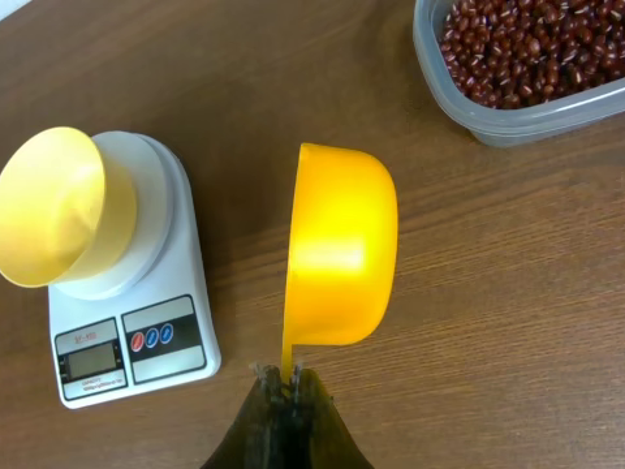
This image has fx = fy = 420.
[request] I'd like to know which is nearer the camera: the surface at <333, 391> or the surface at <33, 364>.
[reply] The surface at <333, 391>.
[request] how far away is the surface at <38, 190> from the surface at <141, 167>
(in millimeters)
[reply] 89 mm.
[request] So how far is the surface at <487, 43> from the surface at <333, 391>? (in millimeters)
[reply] 238 mm.
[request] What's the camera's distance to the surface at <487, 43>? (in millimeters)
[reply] 254 mm.
